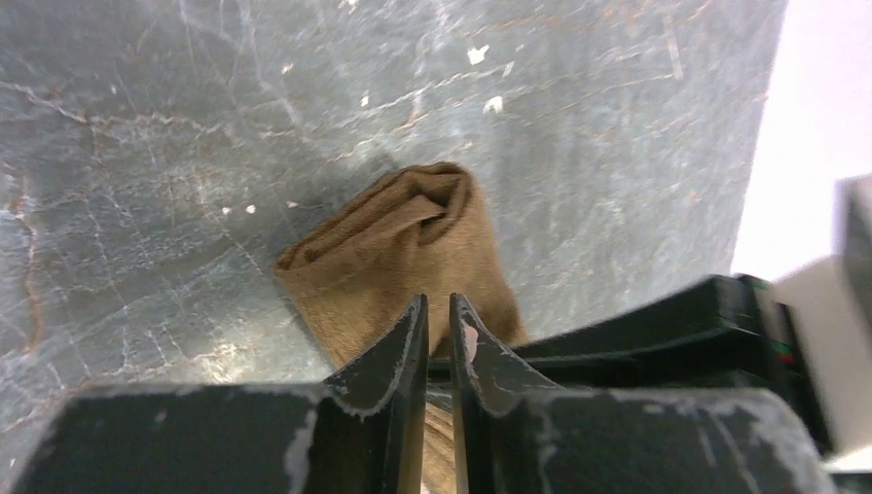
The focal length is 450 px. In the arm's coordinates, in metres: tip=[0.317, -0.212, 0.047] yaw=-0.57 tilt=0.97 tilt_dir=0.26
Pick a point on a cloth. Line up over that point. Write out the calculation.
Cloth: pixel (404, 246)
Going straight down, the gripper lands at: (397, 290)
Gap right in the picture ≈ 0.001 m
Gap up in the picture ≈ 0.017 m
Picture right, in the arm's axes = (cos(yaw), sin(yaw)) = (cos(-0.57), sin(-0.57)) = (0.842, -0.540)
Picture up, in the arm's axes = (-sin(yaw), cos(yaw)) = (0.540, 0.842)
Move = gap right × picture right + gap up × picture up = 0.001 × (0.842, -0.540) + 0.017 × (0.540, 0.842) = (0.010, 0.014) m
New position = tip + move = (0.317, -0.212) + (0.010, 0.014) = (0.327, -0.198) m
Length of the move = √(0.010² + 0.014²) = 0.017 m
Lined up already (within 0.02 m)? 0.017 < 0.02, so yes
